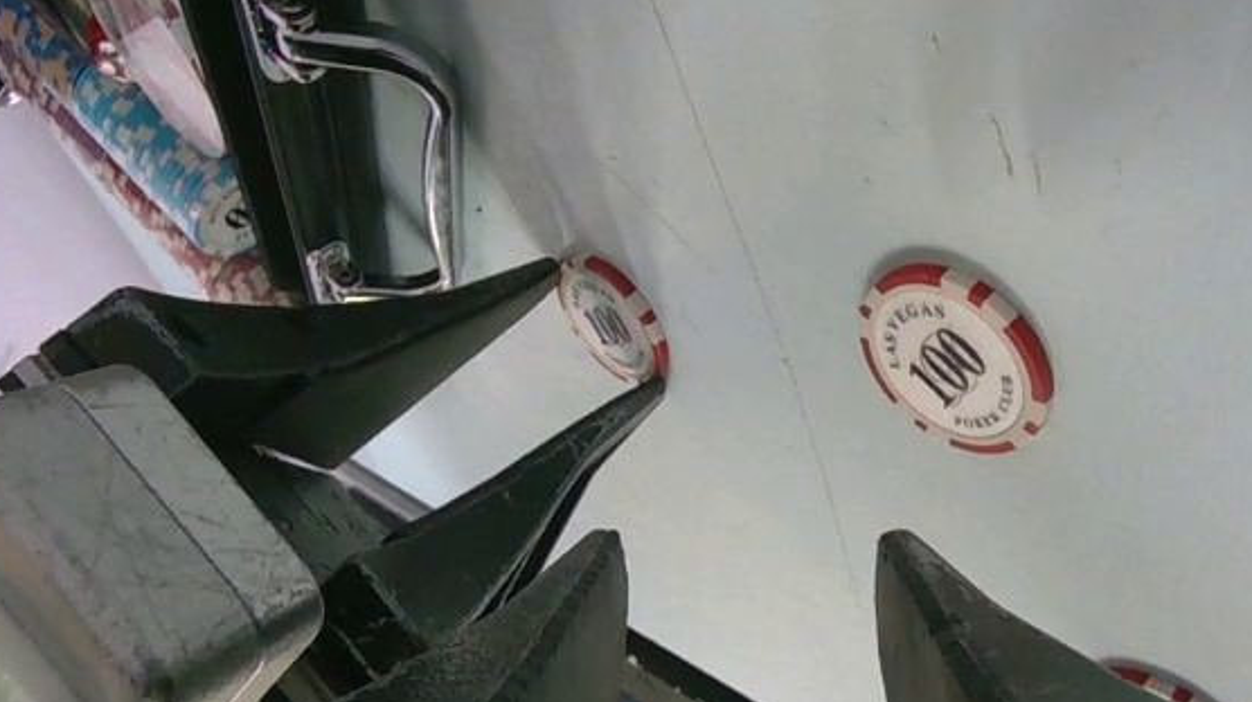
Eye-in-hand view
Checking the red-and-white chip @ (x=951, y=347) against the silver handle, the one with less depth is the red-and-white chip.
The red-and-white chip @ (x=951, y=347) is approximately 40 millimetres in width.
